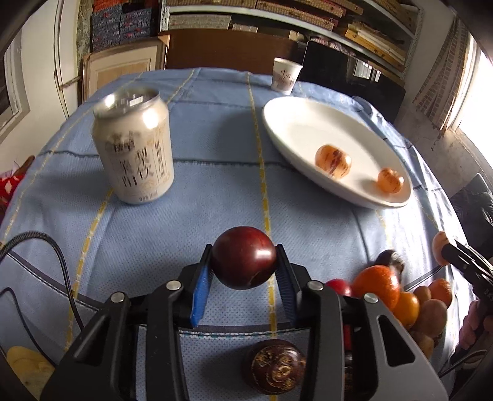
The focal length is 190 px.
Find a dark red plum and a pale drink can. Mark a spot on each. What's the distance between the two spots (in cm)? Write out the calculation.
Dark red plum: pixel (243, 258), depth: about 9.7 cm
Pale drink can: pixel (134, 151), depth: about 11.2 cm
Offset across the image: about 9.9 cm
Depth offset = 11.2 - 9.7 = 1.5 cm
Distance = sqrt(offset across the image^2 + depth offset^2) = sqrt(9.9^2 + 1.5^2) = 10.0 cm
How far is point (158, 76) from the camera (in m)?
0.392
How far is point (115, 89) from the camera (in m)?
0.317
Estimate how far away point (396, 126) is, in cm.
116.3
